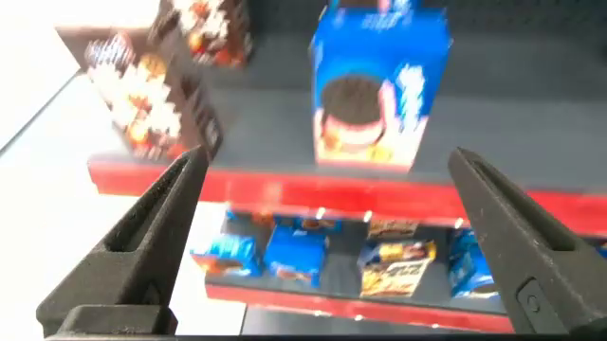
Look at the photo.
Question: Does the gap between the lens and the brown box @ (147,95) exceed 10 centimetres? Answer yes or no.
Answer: yes

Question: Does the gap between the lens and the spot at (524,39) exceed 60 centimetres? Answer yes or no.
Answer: no

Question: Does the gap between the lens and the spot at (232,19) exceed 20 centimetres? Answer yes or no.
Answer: yes

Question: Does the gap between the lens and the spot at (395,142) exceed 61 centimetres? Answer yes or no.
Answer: no

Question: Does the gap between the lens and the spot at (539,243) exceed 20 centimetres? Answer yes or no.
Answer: no

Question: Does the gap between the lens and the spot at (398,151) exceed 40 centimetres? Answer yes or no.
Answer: no

